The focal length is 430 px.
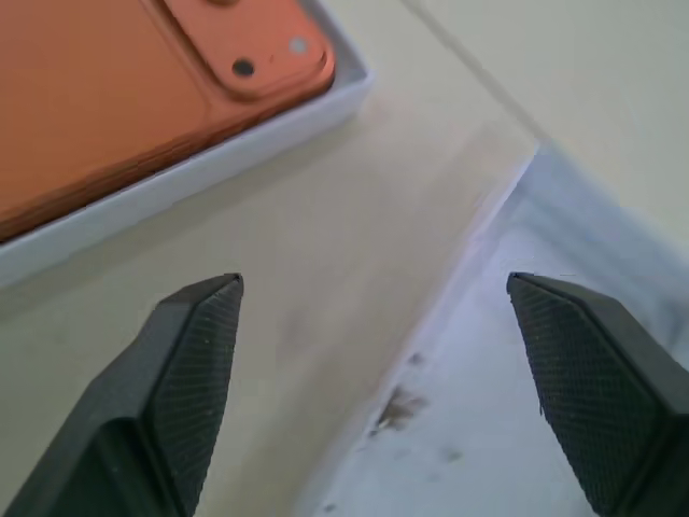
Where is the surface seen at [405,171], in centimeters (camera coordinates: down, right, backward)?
(-3.6, 2.7, -17.5)

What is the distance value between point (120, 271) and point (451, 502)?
129 millimetres

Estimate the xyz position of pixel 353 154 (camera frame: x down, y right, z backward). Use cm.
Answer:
(-4.2, 0.6, -17.1)

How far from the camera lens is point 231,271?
0.468ft

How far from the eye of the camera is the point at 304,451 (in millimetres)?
132

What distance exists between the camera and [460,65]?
20.5cm

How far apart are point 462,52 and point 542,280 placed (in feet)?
0.524

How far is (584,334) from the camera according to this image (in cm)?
7.2

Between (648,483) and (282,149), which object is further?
(282,149)

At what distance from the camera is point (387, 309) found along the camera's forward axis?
154 millimetres

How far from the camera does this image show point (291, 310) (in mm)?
145

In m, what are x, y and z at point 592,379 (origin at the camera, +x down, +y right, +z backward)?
(0.020, 0.042, -0.070)

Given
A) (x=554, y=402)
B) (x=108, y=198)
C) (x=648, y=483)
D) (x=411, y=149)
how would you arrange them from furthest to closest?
(x=411, y=149) > (x=108, y=198) > (x=554, y=402) > (x=648, y=483)

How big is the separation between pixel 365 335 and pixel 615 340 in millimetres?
91

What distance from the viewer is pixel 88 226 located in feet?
0.415

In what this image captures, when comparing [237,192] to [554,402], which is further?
[237,192]

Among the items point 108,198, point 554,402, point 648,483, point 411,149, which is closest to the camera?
point 648,483

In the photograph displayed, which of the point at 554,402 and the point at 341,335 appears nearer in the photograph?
the point at 554,402

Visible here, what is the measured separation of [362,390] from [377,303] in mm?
31

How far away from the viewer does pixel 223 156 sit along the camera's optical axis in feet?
0.470

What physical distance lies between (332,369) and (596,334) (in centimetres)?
9.0

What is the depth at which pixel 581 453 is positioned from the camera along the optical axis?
7.3 cm
